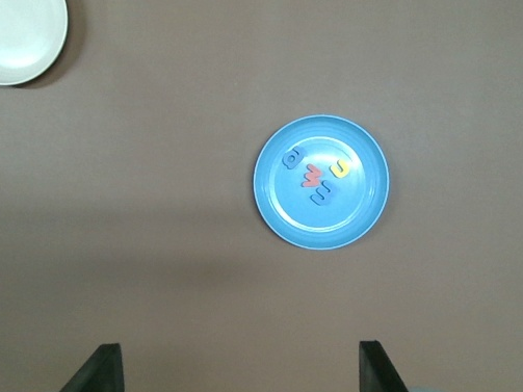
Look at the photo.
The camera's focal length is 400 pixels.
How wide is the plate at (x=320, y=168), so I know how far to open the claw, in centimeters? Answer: 20 cm.
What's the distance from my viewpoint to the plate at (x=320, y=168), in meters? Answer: 0.60 m.
